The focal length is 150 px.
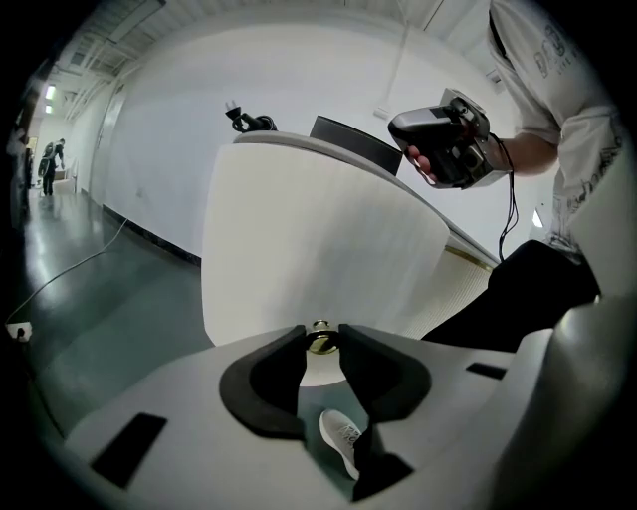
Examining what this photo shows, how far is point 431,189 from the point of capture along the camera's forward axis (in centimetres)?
73.8

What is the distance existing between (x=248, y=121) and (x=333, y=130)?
16.8 cm

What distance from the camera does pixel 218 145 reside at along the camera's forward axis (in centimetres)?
71.8

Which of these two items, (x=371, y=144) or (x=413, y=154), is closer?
(x=413, y=154)

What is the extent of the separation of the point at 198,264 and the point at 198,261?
0.079 feet

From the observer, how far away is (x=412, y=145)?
0.16m

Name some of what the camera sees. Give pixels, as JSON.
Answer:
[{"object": "small brass knob", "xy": [318, 342]}]

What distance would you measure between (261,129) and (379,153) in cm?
24.7

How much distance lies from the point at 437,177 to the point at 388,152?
150 mm

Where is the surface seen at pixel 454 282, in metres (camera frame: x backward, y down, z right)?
(-0.526, 0.129, 0.593)

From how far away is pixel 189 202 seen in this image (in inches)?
32.38

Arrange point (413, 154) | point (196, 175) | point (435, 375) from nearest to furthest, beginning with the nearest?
point (435, 375) → point (413, 154) → point (196, 175)

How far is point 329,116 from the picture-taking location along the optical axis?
65.8 cm

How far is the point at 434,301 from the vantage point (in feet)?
1.93

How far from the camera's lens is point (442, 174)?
165mm

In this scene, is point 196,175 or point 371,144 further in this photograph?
point 196,175

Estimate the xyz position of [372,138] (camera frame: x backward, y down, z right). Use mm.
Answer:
(-265, -244, 112)

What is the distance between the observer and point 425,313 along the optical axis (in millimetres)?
610
